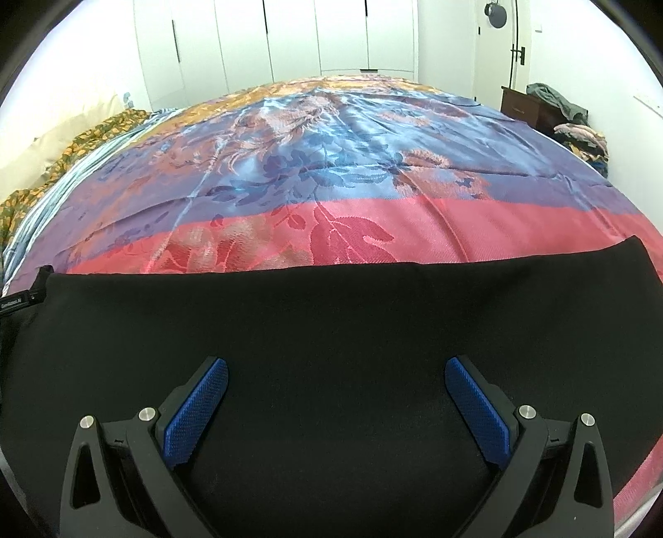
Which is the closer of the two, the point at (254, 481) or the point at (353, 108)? The point at (254, 481)
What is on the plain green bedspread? The bedspread isn't plain green; it's multicoloured and patterned.
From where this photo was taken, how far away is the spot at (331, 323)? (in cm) 11.5 cm
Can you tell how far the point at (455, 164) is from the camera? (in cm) 21.7 cm
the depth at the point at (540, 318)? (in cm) 10.2 cm
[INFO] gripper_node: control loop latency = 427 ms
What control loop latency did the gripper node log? The logged control loop latency was 427 ms.
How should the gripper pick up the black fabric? Pinch an edge and lift gently.
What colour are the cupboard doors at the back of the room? The cupboard doors are white.
